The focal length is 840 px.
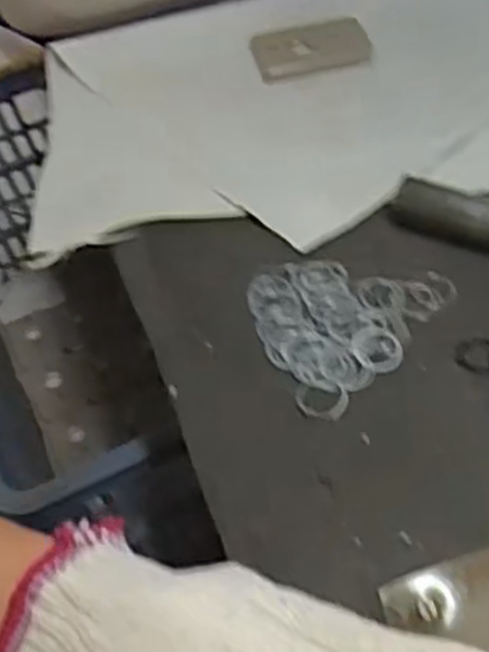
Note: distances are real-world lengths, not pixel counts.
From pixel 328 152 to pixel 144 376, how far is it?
1.502 ft

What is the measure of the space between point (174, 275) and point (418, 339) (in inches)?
5.41

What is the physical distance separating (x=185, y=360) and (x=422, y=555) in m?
0.152

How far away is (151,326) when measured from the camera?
17.39 inches

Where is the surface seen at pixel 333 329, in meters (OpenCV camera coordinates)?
(0.044, 0.002, 0.411)

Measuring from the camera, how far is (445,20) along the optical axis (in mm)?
564

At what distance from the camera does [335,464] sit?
366 mm

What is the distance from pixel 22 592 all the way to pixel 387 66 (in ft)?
1.400

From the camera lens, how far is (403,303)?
0.418 meters

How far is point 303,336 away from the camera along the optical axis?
413 mm

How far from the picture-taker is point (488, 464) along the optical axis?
1.159 feet

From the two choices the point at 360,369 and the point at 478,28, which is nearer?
the point at 360,369

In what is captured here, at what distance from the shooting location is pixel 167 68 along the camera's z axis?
590mm

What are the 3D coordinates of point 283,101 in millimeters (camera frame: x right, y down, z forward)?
(26, -147, 552)

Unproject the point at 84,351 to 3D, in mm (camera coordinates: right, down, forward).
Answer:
(-165, 28, 910)

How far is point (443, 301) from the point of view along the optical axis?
16.34 inches

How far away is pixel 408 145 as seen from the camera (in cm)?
48.6

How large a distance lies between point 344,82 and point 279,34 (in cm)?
6.2

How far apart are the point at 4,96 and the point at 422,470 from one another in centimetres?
63.9
